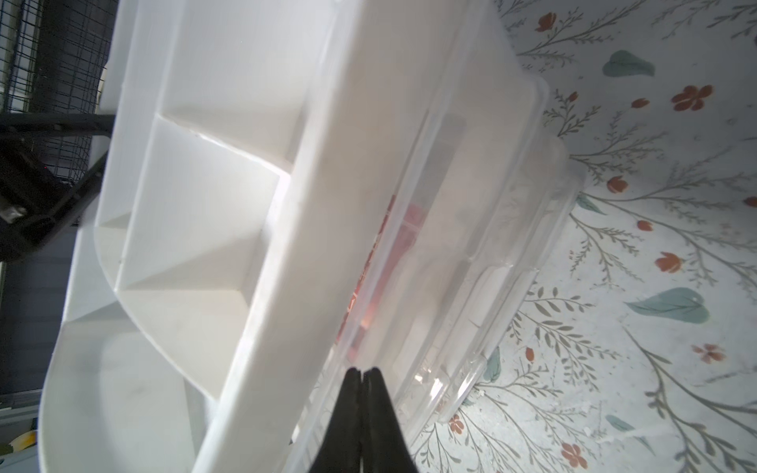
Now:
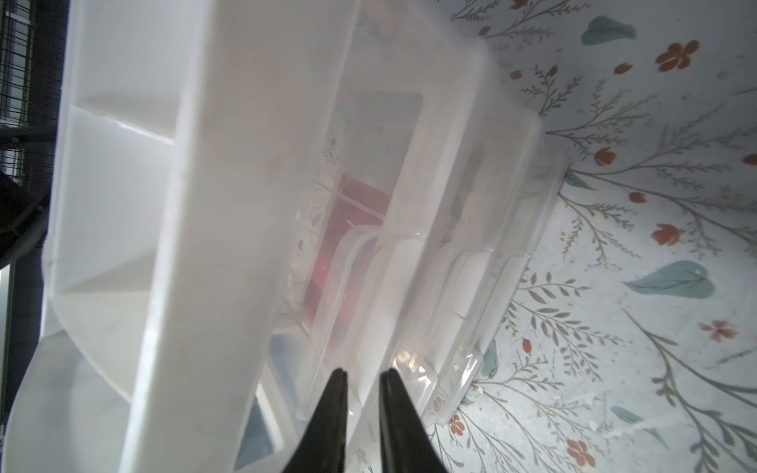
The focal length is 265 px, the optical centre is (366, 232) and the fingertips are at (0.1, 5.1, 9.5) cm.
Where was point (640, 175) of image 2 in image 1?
[648, 205]
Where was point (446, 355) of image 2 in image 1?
[459, 361]
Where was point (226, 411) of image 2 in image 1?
[289, 412]
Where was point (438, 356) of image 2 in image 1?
[450, 361]
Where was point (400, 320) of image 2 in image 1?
[431, 331]
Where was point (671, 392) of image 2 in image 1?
[661, 405]
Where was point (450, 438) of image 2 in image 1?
[449, 436]
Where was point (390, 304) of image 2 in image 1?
[426, 316]
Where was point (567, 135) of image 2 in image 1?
[582, 160]
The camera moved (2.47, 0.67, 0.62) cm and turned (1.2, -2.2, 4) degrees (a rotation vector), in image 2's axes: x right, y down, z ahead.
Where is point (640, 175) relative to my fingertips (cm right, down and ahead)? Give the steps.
Match in image 1: (648, 205)
Lens distortion: small
Without the rotation = (648, 205) rotated by (-1.2, 2.2, -4) degrees = (667, 189)
Parallax in x = 667 - 640 = 27 px
Pixels from centre = 667 - 366 = 301 px
Depth = (focal length × move right - pixels from centre × move ahead) / parallax = (265 × 2.47 - 301 × 0.62) / 27 = (654.55 - 186.62) / 27 = 467.93 / 27 = 17.3 cm
Right of the camera ≈ 17.9 cm
Down from the camera ≈ -3.5 cm
Offset = (right, down, depth) - fingertips = (17.9, -3.5, 17.3) - (0.1, 5.1, 9.5) = (17.8, -8.6, 7.8) cm
Between the fingers? no
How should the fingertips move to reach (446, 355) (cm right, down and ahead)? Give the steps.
Match in image 1: (459, 361)
Lens distortion: small
Without the rotation = (459, 361) rotated by (-1.2, 2.2, -4) degrees = (481, 363)
Parallax in x = 481 - 446 = 35 px
Pixels from centre = 481 - 366 = 115 px
Depth = (focal length × move right - pixels from centre × move ahead) / parallax = (265 × 2.47 - 115 × 0.62) / 35 = (654.55 - 71.3) / 35 = 583.25 / 35 = 16.7 cm
Right of the camera ≈ 5.0 cm
Down from the camera ≈ 7.3 cm
Offset = (right, down, depth) - fingertips = (5.0, 7.3, 16.7) - (0.1, 5.1, 9.5) = (4.9, 2.2, 7.2) cm
Between the fingers? no
